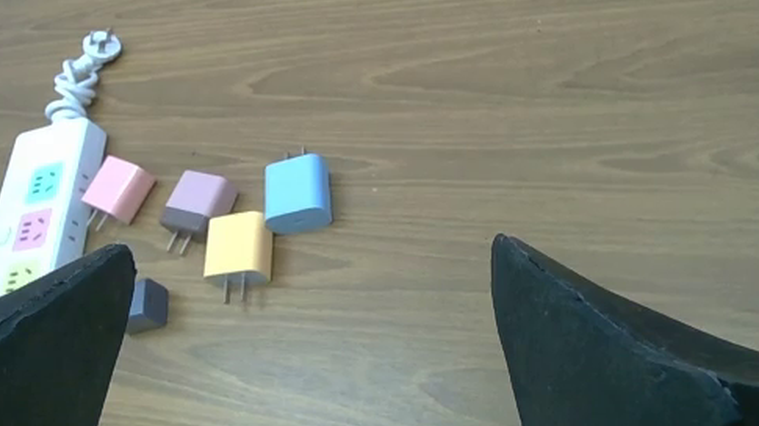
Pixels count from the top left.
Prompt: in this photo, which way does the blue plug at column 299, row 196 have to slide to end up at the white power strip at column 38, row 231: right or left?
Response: left

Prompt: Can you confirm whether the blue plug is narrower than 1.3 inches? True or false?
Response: false

